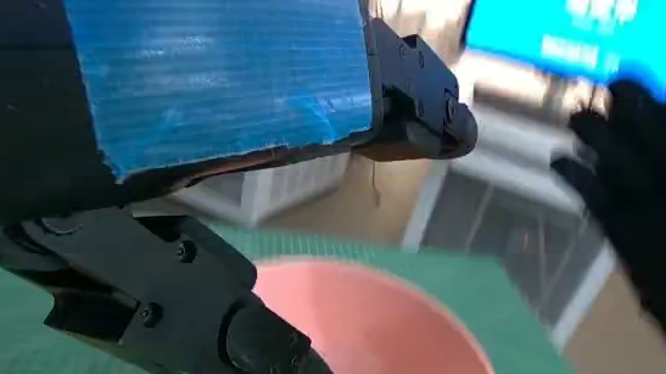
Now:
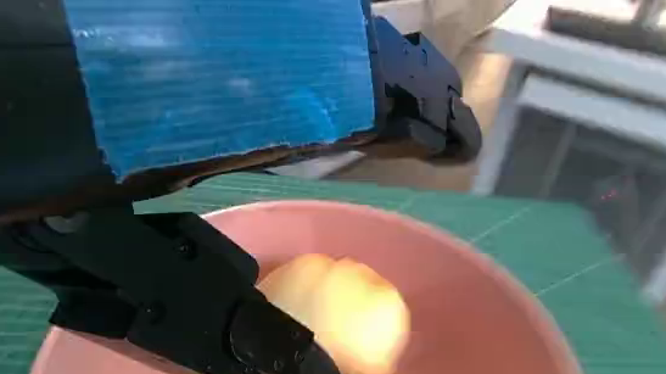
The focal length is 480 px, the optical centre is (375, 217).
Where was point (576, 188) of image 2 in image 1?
[498, 238]
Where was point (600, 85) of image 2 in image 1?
[516, 152]
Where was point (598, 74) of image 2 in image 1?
[514, 143]
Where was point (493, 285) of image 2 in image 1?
[442, 324]
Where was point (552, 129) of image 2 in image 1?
[477, 186]
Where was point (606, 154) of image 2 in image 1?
[523, 209]
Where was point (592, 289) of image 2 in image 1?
[510, 327]
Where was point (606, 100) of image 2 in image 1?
[522, 165]
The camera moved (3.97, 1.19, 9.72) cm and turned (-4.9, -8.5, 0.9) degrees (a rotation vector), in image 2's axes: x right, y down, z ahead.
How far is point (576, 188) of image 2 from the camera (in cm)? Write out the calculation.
Match in image 1: (498, 238)
Lens distortion: small
Without the rotation = (498, 238) rotated by (4.9, 8.5, -0.9) degrees = (578, 194)
Shift in y = 194 - 188 = 6 px, too small to triangulate
Depth by eye ~ 124.6 cm
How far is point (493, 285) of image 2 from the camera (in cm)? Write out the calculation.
Match in image 1: (442, 324)
Lens distortion: small
Without the rotation = (442, 324) rotated by (4.9, 8.5, -0.9) degrees = (516, 283)
Shift in x = 516 - 493 = 23 px
Pixels from centre = 516 - 375 = 141 px
Depth = (focal length * move right - pixels from centre * move ahead) / shift = (480 * 3.97 - 141 * 9.72) / 23 = (1905.6 - 1370.52) / 23 = 535.08 / 23 = 23.3 cm
